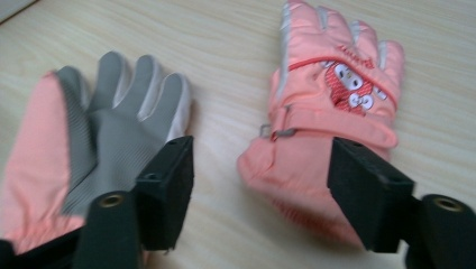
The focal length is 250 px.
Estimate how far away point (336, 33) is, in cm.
18.6
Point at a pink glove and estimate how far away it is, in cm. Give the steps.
Pixel: (336, 80)
Endpoints: (268, 105), (396, 143)
Size in pixels = sqrt((396 - 268)^2 + (143 - 105)^2) = 134 px
Real size: about 8.5 cm
Distance from the camera = focal length * real size / size in pixels = 250 * 8.5 / 134 = 15.9 cm
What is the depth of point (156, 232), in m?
0.069
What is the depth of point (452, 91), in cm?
19.9
